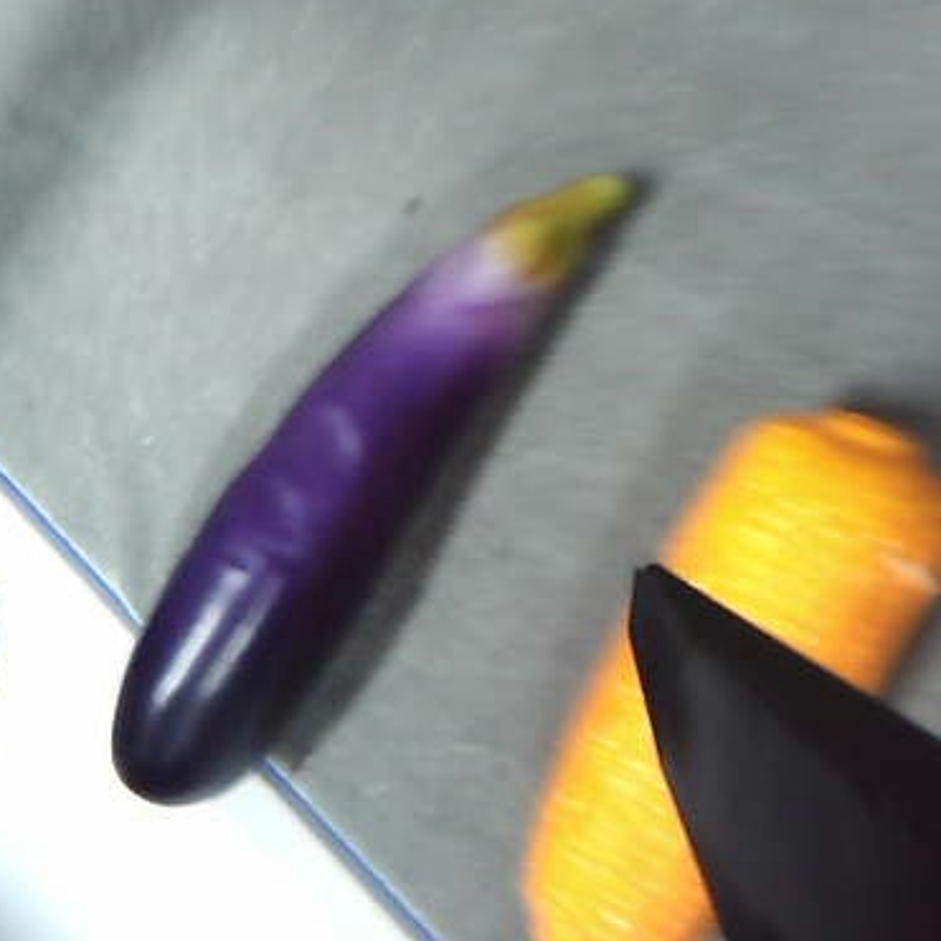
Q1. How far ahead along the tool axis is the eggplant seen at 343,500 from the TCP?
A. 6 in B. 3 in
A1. A. 6 in

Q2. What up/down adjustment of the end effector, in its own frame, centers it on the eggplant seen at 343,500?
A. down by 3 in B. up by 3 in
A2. A. down by 3 in

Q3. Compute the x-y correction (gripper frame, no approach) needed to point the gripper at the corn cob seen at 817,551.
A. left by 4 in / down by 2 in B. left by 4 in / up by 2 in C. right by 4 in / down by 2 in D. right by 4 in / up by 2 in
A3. C. right by 4 in / down by 2 in

